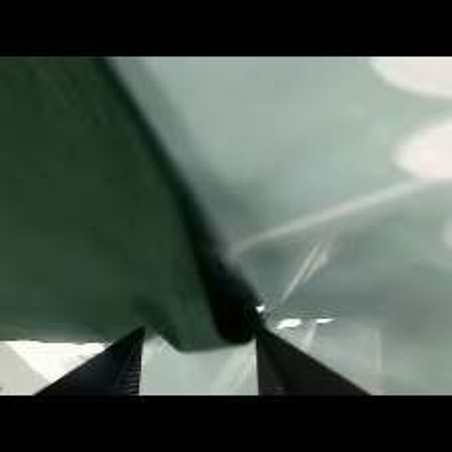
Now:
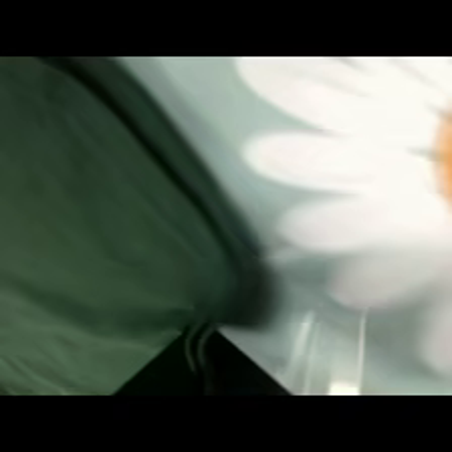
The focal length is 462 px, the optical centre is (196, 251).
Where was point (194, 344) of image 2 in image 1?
moved
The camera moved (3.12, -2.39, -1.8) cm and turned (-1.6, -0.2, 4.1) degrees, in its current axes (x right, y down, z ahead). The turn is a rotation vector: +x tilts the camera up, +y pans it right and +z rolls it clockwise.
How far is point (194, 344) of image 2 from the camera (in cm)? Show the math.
Match in image 1: it moved, so can't triangulate
Estimated depth ≈ 17.4 cm
